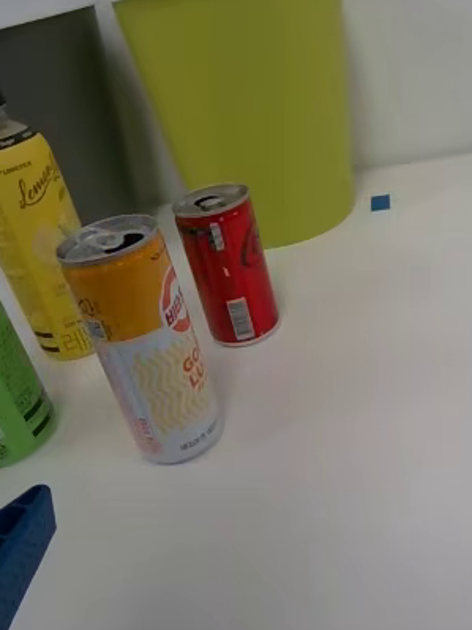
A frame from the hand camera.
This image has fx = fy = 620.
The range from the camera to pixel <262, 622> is 10 in.
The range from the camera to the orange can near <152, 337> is 12 in.
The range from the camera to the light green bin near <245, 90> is 20 in.
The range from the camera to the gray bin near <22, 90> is 21 in.
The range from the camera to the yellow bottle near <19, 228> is 17 in.
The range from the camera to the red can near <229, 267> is 16 in.
